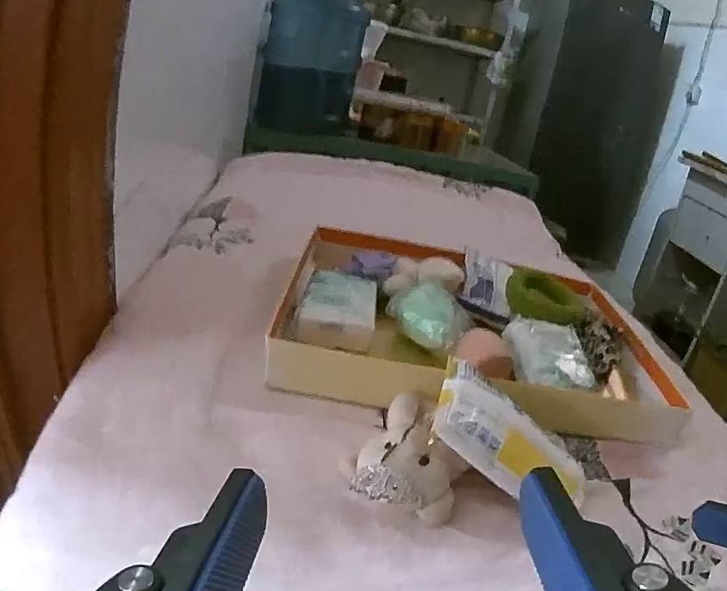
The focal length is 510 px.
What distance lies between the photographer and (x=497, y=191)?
2.938 feet

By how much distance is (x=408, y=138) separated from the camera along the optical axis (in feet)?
4.319

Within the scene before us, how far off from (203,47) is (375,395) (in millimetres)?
481

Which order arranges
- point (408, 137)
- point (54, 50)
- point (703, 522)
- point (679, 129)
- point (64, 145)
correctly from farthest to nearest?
1. point (679, 129)
2. point (408, 137)
3. point (64, 145)
4. point (54, 50)
5. point (703, 522)

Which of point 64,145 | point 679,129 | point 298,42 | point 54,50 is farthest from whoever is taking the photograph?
point 679,129

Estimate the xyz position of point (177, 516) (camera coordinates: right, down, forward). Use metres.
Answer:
(-0.087, 0.099, 0.206)

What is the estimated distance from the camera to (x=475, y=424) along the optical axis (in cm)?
23.3

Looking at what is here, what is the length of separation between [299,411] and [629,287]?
2489mm

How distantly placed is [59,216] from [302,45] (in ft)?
3.644

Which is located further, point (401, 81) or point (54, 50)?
point (401, 81)

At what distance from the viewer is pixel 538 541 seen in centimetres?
9.5

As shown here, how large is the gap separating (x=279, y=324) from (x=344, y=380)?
59mm

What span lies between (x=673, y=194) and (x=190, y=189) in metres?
2.359

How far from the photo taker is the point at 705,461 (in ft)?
1.005

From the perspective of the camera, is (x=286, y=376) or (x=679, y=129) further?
(x=679, y=129)

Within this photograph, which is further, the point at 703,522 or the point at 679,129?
the point at 679,129

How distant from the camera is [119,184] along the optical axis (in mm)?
344

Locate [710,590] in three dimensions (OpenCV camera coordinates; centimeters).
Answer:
(19.1, 15.9, 19.6)

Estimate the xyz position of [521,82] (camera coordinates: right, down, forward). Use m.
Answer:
(0.776, -1.095, 2.325)

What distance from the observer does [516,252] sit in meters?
0.663

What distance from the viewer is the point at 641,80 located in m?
2.099

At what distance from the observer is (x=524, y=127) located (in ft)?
7.487

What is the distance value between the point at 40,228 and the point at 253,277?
21.0 cm
